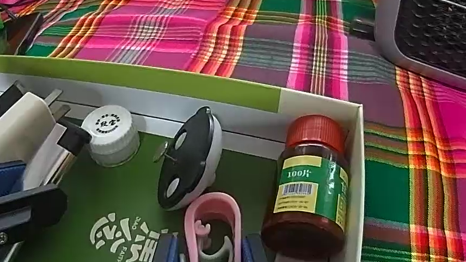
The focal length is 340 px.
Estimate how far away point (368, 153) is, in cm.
16.3
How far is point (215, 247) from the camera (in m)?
0.131
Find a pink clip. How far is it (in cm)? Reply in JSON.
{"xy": [213, 206], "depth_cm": 13.2}
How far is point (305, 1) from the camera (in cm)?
28.1
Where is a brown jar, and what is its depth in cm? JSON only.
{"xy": [304, 226], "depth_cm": 11.1}
